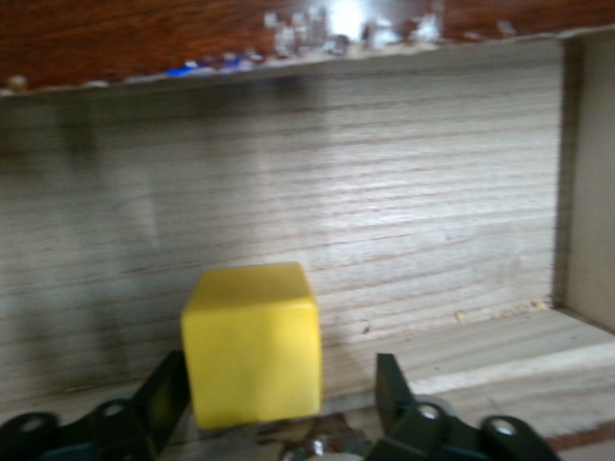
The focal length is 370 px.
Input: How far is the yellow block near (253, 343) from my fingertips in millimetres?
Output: 37 mm, roughly.
